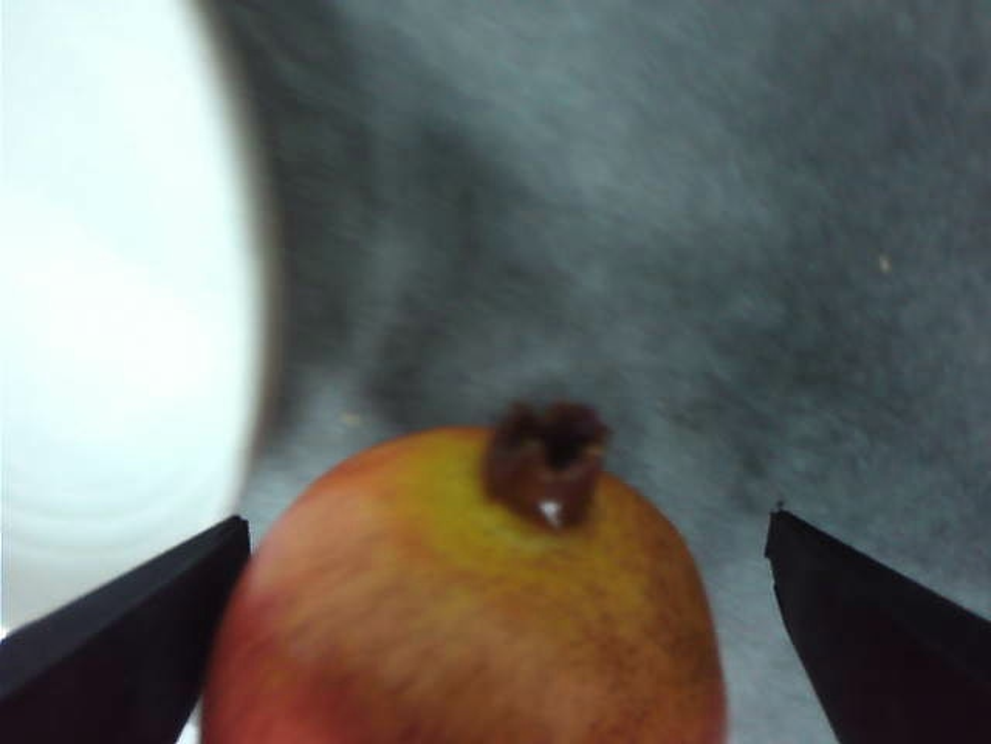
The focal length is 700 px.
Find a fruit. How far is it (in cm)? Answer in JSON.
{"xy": [466, 585], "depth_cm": 8.1}
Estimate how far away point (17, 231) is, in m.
0.159
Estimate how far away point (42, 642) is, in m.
0.073
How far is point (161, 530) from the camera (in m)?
0.179
